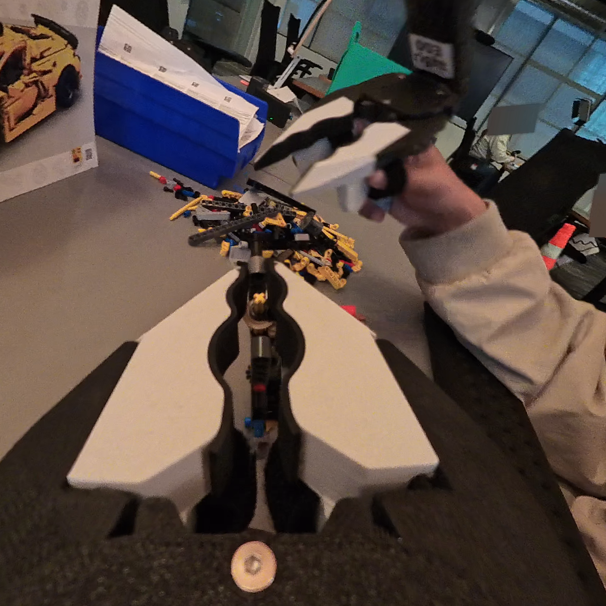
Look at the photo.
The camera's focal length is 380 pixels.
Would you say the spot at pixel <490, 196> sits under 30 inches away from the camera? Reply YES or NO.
NO
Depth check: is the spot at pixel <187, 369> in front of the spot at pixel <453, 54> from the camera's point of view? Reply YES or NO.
YES
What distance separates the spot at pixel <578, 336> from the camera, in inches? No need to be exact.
Somewhere near 17 inches.
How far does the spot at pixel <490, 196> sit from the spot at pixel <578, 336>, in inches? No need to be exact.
That's roughly 47 inches.
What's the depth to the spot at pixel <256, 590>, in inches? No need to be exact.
Approximately 2 inches.
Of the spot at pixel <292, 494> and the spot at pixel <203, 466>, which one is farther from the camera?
The spot at pixel <292, 494>, I'd say.
